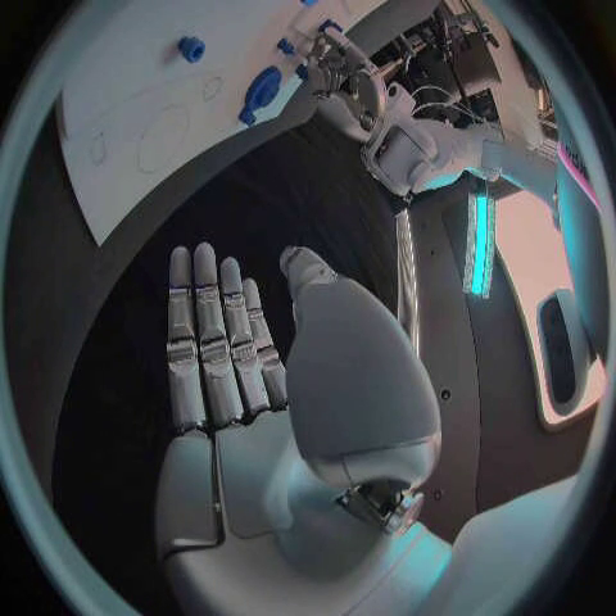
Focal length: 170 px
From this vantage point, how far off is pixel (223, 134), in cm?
18.8

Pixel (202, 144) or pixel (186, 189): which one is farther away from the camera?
pixel (186, 189)

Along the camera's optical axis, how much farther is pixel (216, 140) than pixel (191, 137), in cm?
4.7

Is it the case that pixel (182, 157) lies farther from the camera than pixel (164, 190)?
No

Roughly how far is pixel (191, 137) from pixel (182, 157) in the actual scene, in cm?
2.2

